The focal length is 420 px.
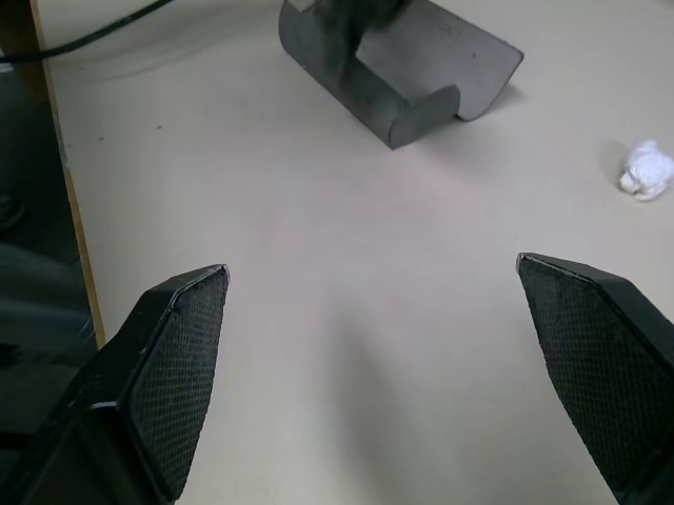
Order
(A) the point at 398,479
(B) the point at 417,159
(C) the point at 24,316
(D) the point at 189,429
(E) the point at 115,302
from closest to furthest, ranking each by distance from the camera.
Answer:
(D) the point at 189,429
(A) the point at 398,479
(E) the point at 115,302
(B) the point at 417,159
(C) the point at 24,316

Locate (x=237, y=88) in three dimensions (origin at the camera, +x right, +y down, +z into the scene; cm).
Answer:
(-6.8, -11.9, 30.3)

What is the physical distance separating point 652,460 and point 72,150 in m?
0.308

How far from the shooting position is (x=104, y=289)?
0.205 m

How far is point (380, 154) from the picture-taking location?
26.8 centimetres

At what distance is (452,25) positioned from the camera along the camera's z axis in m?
0.293

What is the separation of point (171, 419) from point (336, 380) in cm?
11.8

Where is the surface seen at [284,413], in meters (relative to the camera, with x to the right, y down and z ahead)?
(-0.019, 0.066, 0.168)

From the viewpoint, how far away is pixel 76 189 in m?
0.244

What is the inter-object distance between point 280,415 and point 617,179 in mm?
250

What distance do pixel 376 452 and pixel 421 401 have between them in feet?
0.088

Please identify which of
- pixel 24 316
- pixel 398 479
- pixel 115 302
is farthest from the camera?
pixel 24 316

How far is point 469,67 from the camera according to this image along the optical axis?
0.292 m

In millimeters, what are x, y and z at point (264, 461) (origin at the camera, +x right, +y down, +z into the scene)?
(-25, 80, 157)

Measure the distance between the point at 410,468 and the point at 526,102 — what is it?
0.898 feet

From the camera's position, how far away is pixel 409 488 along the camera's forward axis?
0.147m

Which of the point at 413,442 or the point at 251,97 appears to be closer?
the point at 413,442

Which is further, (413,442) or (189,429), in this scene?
(413,442)

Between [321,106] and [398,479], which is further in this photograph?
[321,106]

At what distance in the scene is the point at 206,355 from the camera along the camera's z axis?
0.269 ft

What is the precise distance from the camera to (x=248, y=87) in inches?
12.00

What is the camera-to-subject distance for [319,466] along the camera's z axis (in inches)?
6.15

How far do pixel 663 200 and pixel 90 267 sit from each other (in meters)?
0.333
